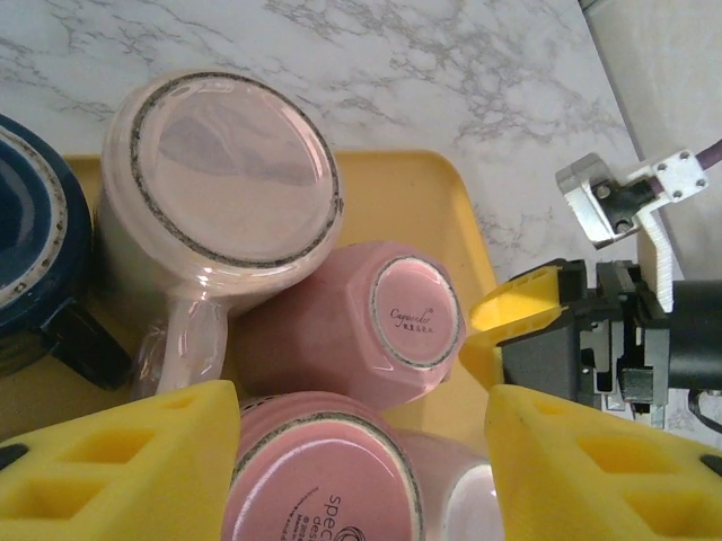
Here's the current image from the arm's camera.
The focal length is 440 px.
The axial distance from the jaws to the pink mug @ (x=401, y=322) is 7.5cm.
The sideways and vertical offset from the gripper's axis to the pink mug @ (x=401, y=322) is 1.4cm right and 3.3cm down.
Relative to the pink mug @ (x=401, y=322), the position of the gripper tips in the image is lower.
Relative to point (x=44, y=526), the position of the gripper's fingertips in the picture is higher.
